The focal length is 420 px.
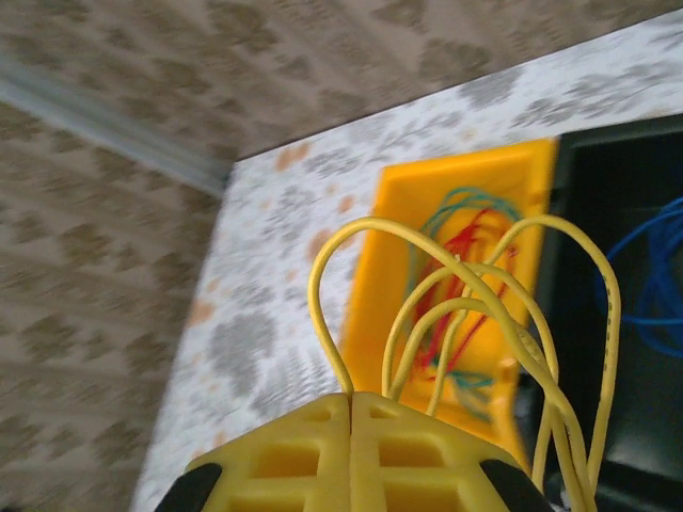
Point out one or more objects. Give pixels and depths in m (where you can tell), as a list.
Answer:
- black bin [597,148]: 0.196 m
- yellow cord [313,278]
- red wire coil [466,253]
- yellow bin [469,177]: 0.257 m
- blue wire coil [651,276]

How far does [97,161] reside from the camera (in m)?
0.63

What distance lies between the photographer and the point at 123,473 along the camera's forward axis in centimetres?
65.8

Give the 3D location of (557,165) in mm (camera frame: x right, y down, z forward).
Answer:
(105, -44, 205)

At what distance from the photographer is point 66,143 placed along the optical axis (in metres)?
0.61

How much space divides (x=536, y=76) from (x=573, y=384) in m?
0.24

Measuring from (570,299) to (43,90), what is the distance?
681 mm

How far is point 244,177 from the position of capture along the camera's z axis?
0.65 m

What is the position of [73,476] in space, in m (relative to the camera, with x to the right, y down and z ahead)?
(-0.404, 0.328, 0.613)

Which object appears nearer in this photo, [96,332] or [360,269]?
[360,269]

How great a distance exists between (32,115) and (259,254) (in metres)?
0.38

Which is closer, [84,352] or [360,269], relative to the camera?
[360,269]

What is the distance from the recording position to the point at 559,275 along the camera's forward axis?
0.630 feet

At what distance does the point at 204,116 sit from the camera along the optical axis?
56.9cm

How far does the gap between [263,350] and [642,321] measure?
367mm

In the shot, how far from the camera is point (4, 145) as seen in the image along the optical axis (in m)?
0.56

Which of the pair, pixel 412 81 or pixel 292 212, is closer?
pixel 412 81

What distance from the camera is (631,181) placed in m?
0.21
